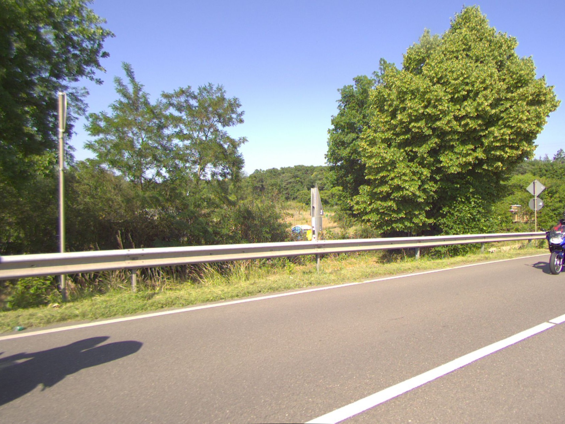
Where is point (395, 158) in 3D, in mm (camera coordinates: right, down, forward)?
(4859, -2212, 14866)

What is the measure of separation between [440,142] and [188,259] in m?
12.4

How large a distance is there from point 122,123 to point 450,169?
538 inches

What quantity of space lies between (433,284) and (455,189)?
996 cm

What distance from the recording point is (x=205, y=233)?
16.5 metres

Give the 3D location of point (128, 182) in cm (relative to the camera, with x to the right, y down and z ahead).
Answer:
(-688, -124, 1569)

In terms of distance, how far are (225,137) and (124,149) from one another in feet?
13.4

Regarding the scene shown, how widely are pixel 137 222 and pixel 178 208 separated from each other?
2.39m

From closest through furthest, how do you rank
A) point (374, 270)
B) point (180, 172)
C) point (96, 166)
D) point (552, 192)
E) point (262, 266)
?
point (374, 270) < point (180, 172) < point (96, 166) < point (262, 266) < point (552, 192)

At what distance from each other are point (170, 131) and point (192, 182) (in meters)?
2.45

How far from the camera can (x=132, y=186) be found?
1572 centimetres

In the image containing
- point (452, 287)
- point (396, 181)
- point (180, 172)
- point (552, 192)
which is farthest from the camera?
point (552, 192)

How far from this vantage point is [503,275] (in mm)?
8347

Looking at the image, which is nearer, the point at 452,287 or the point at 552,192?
the point at 452,287

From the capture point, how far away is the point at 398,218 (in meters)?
15.8

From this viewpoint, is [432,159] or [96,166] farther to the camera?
[96,166]

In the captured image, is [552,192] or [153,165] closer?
[153,165]

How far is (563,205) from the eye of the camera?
3548cm

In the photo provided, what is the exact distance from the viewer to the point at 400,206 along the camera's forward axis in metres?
15.5

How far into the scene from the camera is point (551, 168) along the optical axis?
70469 mm

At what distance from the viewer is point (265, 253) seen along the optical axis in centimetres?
717

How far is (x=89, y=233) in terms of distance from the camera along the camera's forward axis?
14.5 metres

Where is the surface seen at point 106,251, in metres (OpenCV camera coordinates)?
(-2.73, 0.58, 5.46)
